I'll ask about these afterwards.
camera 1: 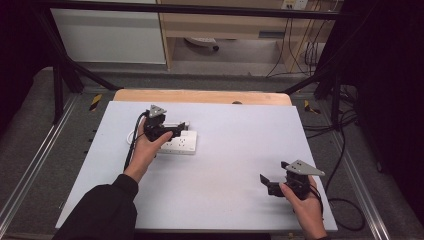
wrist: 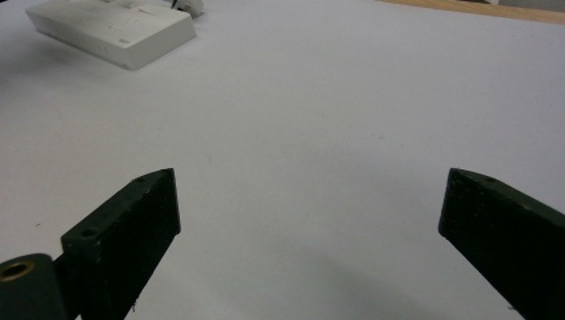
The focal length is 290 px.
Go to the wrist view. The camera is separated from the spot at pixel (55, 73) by 29.4 cm.
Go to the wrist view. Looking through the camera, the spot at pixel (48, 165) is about 20.4 cm away.
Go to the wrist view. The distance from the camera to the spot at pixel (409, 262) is 14.0 cm.
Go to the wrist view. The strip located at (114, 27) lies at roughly 30.0 cm from the camera.
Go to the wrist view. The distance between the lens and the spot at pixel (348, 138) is 20.0 cm.
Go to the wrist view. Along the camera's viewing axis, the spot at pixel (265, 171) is 18.6 cm out.
